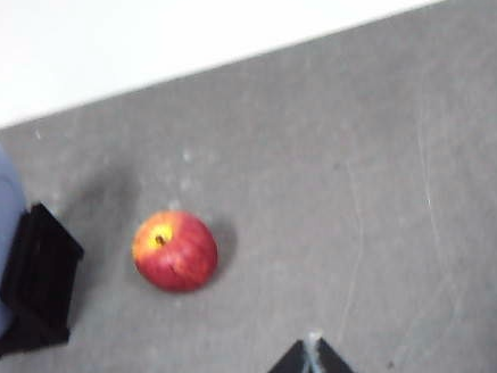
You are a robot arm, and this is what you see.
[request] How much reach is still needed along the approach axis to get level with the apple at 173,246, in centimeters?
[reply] 30.3 centimeters.
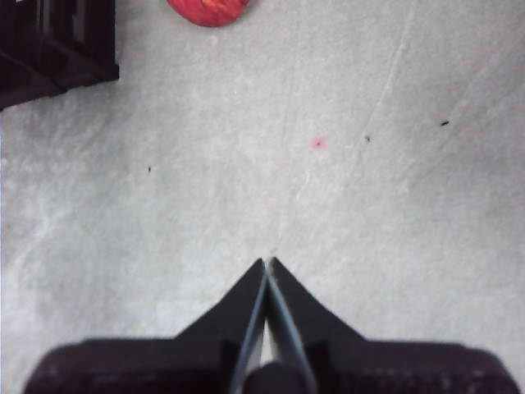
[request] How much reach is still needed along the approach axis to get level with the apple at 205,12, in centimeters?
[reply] 21.3 centimeters.
